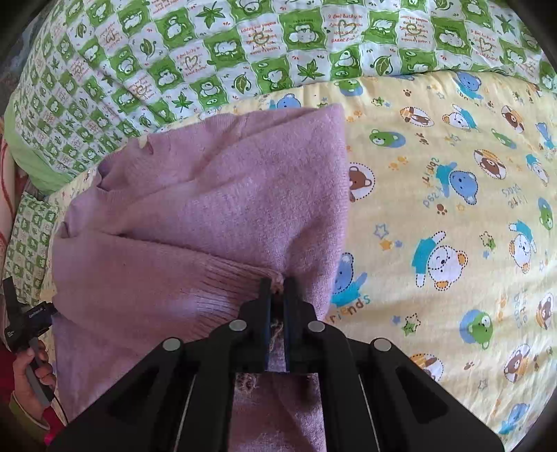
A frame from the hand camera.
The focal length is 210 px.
camera to the point at (344, 264) distance pls
Approx. 0.121 meters

depth of the point at (356, 137)
Approx. 0.148 meters

What's the spatial distance between the point at (426, 203) and the point at (360, 403)?
Approx. 0.115 meters

From this vantage point, how far off is the point at (426, 203)?
Approx. 0.108 meters

Report the depth value at the point at (360, 403).
Approx. 0.042 meters

At what distance from the camera does the point at (276, 147) appear?
Approx. 0.138 meters

